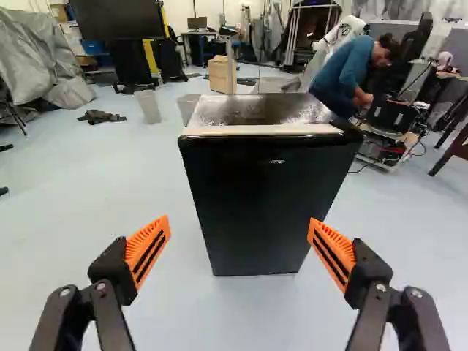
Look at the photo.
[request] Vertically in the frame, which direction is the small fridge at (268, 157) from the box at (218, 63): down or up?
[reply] down
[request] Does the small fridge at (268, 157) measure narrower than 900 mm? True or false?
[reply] True
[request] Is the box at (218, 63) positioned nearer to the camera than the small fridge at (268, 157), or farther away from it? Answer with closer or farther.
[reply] farther
